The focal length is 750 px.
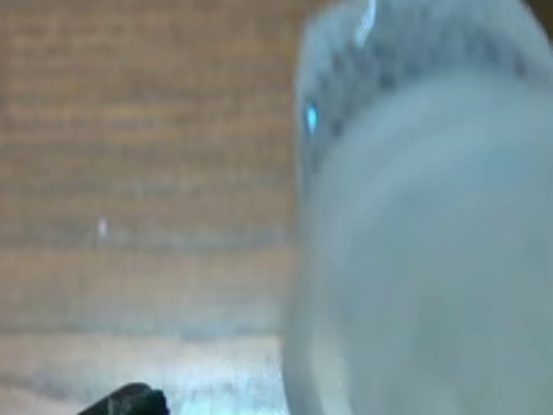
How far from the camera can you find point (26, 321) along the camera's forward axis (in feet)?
0.747

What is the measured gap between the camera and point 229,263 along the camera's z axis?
218mm

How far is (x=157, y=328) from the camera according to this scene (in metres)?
0.223

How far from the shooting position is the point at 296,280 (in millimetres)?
216

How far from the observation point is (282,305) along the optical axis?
0.713ft

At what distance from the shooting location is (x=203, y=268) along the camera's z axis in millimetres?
219

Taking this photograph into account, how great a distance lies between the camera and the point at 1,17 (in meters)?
0.218

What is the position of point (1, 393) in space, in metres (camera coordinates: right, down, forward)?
(-0.075, 0.052, 0.231)

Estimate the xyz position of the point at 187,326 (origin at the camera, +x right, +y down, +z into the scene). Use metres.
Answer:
(-0.024, 0.033, 0.222)

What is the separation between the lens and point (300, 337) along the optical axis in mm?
218

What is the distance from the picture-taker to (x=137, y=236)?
0.221 metres

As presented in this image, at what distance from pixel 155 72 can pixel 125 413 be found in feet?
0.440

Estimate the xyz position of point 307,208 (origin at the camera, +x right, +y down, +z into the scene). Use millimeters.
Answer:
(9, 0, 213)
